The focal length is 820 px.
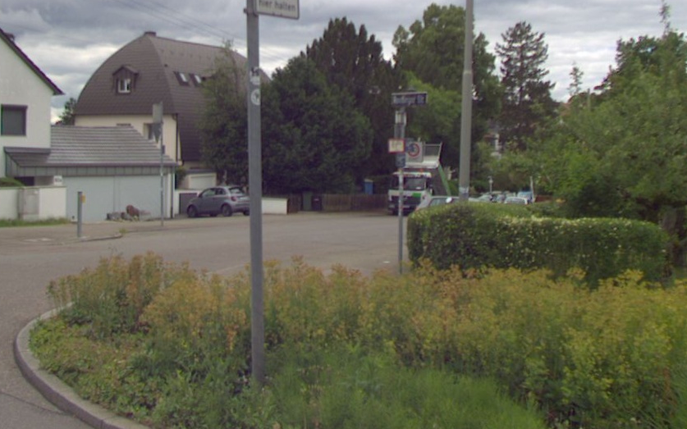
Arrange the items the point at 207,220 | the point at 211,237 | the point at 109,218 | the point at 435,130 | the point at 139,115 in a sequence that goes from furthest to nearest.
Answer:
the point at 435,130 > the point at 139,115 > the point at 207,220 > the point at 109,218 > the point at 211,237

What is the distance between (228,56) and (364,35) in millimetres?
11321

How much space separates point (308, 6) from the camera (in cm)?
517

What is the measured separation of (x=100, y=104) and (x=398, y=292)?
43.3 metres

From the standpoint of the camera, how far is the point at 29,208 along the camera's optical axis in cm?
2551

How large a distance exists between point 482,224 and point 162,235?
614 inches

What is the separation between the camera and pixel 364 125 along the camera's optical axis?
46.6m

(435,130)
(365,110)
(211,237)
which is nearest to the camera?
(211,237)

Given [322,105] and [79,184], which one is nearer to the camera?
[79,184]

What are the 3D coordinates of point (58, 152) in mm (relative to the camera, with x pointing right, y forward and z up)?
(-12837, 35493, 2707)

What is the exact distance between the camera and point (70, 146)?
120 ft

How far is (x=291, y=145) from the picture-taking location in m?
43.7

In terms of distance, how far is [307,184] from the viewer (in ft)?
146

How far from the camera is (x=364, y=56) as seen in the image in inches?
2098

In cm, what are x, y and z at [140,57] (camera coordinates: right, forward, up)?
(-1298, 5070, 979)

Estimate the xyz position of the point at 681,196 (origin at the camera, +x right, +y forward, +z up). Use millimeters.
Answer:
(4495, 11744, 265)

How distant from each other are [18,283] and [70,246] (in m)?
7.38

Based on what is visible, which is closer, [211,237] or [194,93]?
[211,237]

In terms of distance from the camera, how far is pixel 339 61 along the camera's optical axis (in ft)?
172

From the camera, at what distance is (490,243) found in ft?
36.1

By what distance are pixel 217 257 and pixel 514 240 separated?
28.3 feet

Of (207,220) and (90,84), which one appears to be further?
(90,84)

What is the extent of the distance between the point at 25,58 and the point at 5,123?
283cm
